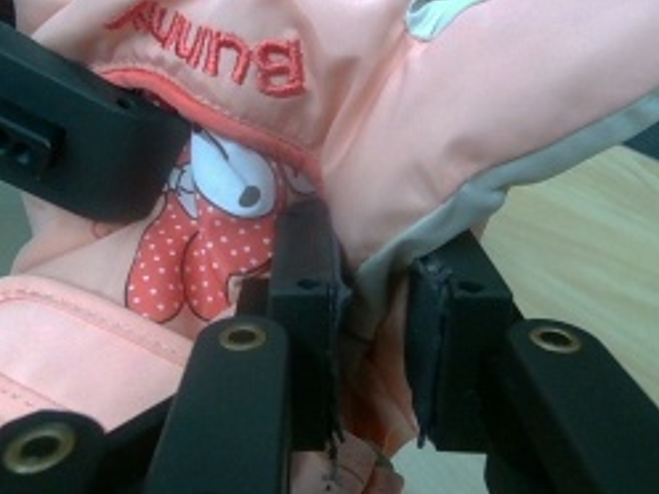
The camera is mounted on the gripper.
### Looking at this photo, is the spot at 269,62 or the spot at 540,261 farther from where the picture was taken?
It would be the spot at 540,261.

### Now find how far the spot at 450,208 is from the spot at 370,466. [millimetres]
~46 millimeters

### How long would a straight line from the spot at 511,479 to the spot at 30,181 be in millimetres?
approx 83 millimeters

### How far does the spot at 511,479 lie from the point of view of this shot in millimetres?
Close to 74 millimeters.

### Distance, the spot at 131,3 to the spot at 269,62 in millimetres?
I'd say 24 millimeters.

